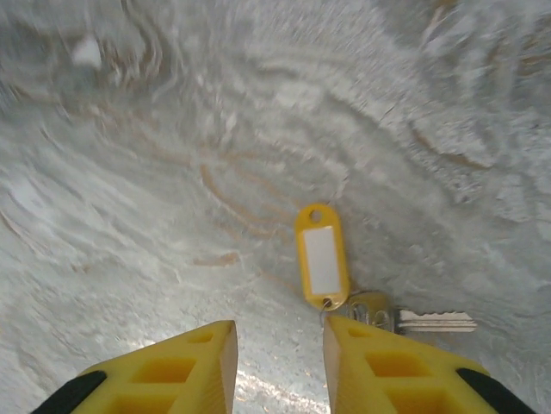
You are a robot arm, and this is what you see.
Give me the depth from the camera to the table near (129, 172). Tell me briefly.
Roughly 0.185m.
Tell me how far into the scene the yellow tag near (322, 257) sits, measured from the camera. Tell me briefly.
It's about 0.156m away.
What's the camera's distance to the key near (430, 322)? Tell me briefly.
Somewhere near 0.144m.
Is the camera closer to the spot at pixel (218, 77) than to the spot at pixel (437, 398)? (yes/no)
no
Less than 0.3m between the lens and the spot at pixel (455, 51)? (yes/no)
yes
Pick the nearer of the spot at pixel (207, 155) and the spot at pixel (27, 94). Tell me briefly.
The spot at pixel (207, 155), by the look of it.
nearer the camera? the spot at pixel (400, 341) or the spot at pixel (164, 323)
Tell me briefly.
The spot at pixel (400, 341) is closer to the camera.
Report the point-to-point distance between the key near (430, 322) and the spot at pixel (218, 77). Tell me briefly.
About 0.158m, straight-line.
